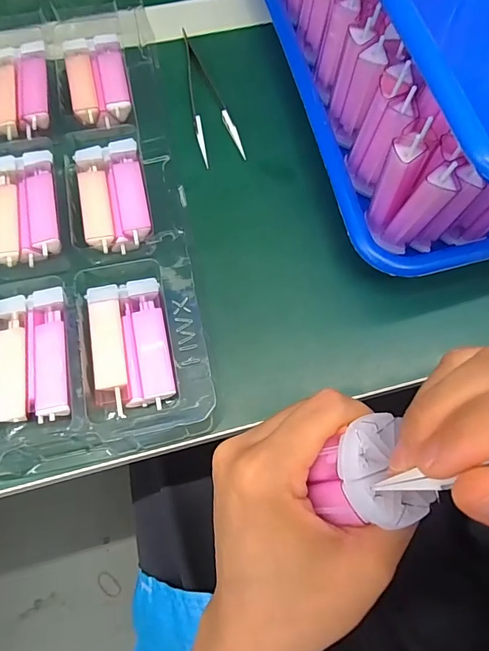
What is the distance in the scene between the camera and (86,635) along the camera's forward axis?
0.861 m

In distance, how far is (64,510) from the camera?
0.890 m

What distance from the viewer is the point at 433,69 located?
0.184 m

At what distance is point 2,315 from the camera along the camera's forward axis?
0.236 meters

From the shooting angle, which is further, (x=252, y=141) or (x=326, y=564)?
(x=252, y=141)

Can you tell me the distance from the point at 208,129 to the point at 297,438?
0.743 ft

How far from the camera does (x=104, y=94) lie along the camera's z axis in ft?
0.947

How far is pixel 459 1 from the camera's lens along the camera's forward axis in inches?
9.87

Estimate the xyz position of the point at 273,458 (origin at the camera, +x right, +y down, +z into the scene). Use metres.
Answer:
(0.011, 0.049, 0.159)

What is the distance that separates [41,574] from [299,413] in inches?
37.28

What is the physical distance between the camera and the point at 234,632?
0.164 m

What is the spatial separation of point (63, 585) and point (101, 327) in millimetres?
884

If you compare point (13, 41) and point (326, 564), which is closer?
point (326, 564)

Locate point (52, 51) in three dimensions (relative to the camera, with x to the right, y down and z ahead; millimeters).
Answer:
(-135, -192, 301)

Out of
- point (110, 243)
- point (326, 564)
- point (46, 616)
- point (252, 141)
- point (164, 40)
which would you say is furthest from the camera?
point (46, 616)

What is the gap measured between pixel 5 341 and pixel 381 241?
22.0 cm

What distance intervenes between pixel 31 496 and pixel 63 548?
12.5 centimetres

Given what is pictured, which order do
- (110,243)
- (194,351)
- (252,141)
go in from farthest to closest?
1. (252,141)
2. (110,243)
3. (194,351)

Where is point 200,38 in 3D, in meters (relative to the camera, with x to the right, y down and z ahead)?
(-0.033, -0.217, 0.323)

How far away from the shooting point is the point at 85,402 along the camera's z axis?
21.5 cm

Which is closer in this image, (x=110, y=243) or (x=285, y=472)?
(x=285, y=472)

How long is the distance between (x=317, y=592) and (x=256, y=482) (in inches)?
1.75

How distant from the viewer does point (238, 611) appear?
6.45 inches
